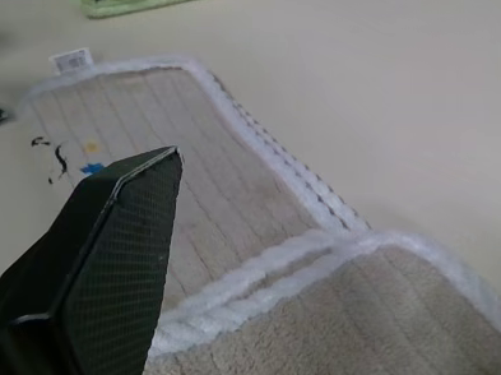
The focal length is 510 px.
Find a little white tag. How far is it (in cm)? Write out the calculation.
Pixel: (70, 59)
Edges: (54, 65), (91, 55)
Size in pixels = sqrt((91 - 54)^2 + (65 - 55)^2) = 38 px
Real size ≈ 2.5 cm
Distance from the camera = focal length * real size / size in pixels = 510 * 2.5 / 38 = 33.6 cm
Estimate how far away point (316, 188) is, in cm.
25.0
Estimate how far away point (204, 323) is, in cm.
18.7
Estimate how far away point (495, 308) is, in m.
0.192
